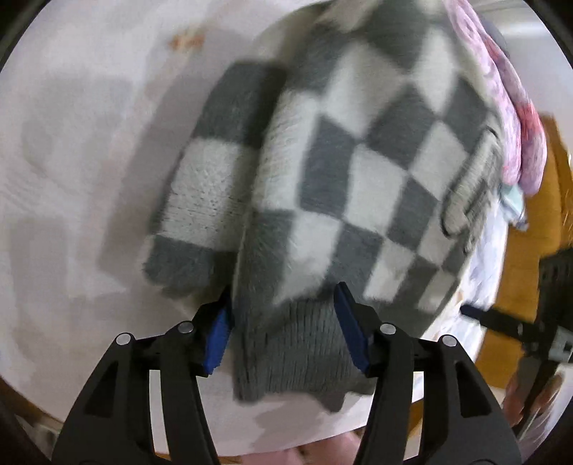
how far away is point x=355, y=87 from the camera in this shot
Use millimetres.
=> ~114 millimetres
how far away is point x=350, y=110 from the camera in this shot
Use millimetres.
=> ~120 millimetres
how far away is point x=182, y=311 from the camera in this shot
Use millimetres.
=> ~139 millimetres
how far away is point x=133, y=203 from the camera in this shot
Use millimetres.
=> ~115 millimetres
